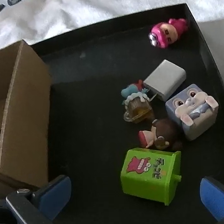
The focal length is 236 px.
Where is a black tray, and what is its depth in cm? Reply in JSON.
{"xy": [91, 109], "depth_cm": 31.7}
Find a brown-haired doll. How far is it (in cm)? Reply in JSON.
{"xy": [159, 134], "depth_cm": 25.1}
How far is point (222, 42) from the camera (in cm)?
32.9
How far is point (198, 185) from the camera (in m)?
0.234
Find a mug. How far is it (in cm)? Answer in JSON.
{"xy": [137, 104], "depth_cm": 27.9}
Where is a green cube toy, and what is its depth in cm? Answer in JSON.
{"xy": [149, 175], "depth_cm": 20.9}
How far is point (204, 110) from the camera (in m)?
0.240
